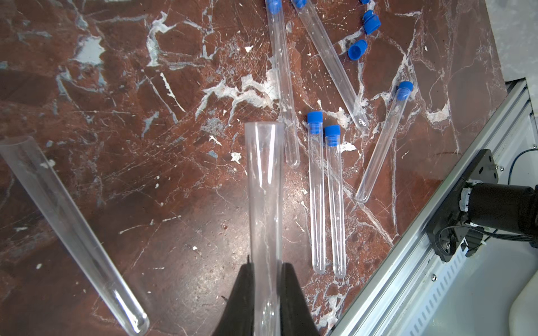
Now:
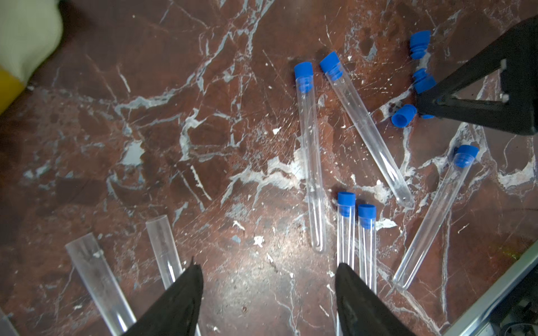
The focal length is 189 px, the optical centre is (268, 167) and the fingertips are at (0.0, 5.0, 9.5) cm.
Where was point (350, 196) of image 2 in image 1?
[318, 113]
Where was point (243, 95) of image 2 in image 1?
[214, 7]
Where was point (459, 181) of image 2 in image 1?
[400, 114]
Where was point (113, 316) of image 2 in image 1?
[72, 238]
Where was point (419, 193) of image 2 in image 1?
[372, 121]
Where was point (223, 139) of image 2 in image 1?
[195, 49]
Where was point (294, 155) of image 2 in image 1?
[267, 75]
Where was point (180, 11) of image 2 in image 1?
out of view
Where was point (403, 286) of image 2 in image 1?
[363, 203]
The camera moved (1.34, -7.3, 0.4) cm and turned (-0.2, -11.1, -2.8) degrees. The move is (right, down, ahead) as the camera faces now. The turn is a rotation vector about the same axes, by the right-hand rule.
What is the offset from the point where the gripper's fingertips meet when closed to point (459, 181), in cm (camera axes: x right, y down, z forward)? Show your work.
Same point in image 1: (400, 114)
Lens distortion: small
Without the rotation = (400, 114) rotated by (0.2, 11.1, 2.8) degrees = (467, 112)
Parallax in y = 112 − 181 = -69 px
Pixels from centre = 112 − 167 = -55 px
Depth = (focal length × move down − pixels from centre × move ahead) ÷ parallax = (189 × (-7.3) − (-55) × 0.4) ÷ (-69) = (-1379.7 − (-22)) ÷ (-69) = -1357.7 ÷ (-69) = 19.7 cm
Right of the camera = (x − centre x) × depth ÷ focal length = (459 − 268) × 19.7 ÷ 189 = 19.9 cm
Down from the camera = (y − centre y) × depth ÷ focal length = (181 − 167) × 19.7 ÷ 189 = 1.5 cm
From the fingertips = (right, down, depth) − fingertips = (19.9, 1.5, 19.7) − (0.0, 5.0, 9.5) = (19.9, -3.5, 10.2) cm
Would closing now pinch that exact spot? no
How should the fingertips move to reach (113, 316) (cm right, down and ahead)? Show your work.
Same point in image 1: (72, 238)
Lens distortion: small
Without the rotation = (72, 238) rotated by (0.2, 11.1, 2.8) degrees = (134, 219)
Parallax in y = 219 − 316 = -97 px
Pixels from centre = 219 − 167 = 52 px
Depth = (focal length × move down − pixels from centre × move ahead) ÷ parallax = (189 × (-7.3) − 52 × 0.4) ÷ (-97) = (-1379.7 − 20.8) ÷ (-97) = -1400.5 ÷ (-97) = 14.4 cm
Right of the camera ≈ -11.9 cm
Down from the camera ≈ 10.7 cm
From the fingertips = (right, down, depth) − fingertips = (-11.9, 10.7, 14.4) − (0.0, 5.0, 9.5) = (-11.9, 5.7, 4.9) cm
Would closing now pinch that exact spot? no
